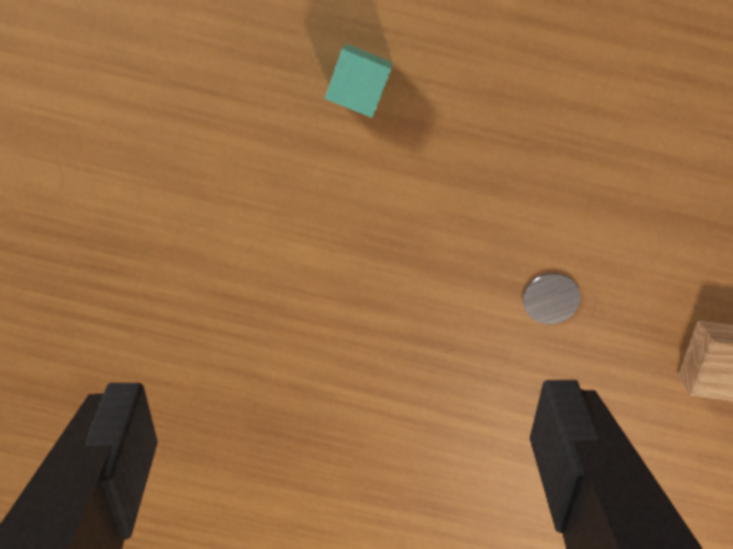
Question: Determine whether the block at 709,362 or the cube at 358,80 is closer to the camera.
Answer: The cube, by the look of it.

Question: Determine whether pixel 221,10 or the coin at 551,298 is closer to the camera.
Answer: Pixel 221,10, by the look of it.

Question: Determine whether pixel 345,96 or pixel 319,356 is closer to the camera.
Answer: Pixel 345,96, by the look of it.

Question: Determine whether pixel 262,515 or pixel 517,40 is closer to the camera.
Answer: Pixel 517,40, by the look of it.

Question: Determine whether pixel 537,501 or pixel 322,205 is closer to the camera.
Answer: Pixel 322,205, by the look of it.

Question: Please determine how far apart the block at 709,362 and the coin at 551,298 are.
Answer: That's roughly 2.9 inches.

